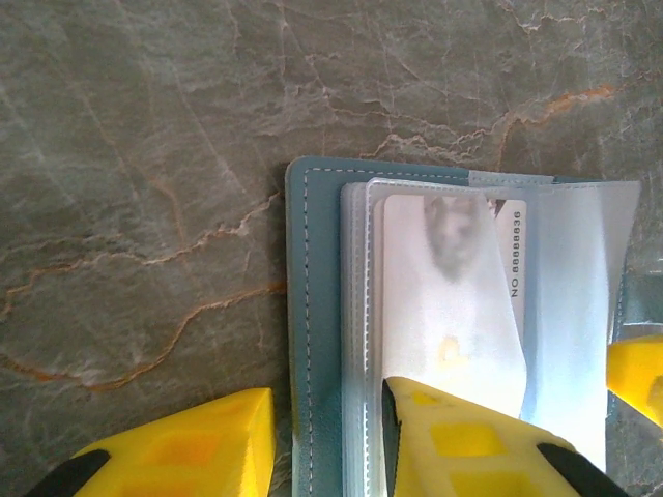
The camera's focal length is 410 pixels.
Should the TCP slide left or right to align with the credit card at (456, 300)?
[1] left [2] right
[2]
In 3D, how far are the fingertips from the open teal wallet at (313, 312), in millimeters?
21 mm.
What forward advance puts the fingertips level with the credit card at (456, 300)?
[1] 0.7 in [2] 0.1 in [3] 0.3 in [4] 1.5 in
[1]
